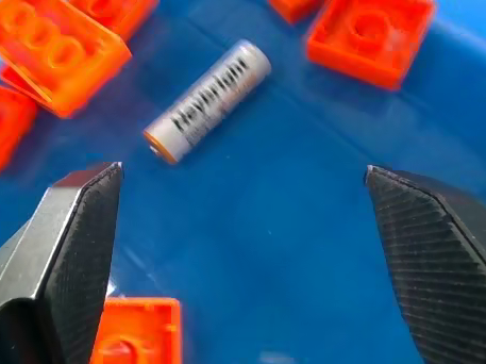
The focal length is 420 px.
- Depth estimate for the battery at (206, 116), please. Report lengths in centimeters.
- ~14.2 centimeters
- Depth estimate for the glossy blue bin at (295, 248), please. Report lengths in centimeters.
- ~12.4 centimeters
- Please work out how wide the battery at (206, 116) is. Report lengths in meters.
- ~0.016 meters
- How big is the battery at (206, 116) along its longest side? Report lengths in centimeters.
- ~5.0 centimeters
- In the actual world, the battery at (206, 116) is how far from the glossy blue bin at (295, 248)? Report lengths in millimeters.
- ~51 millimeters
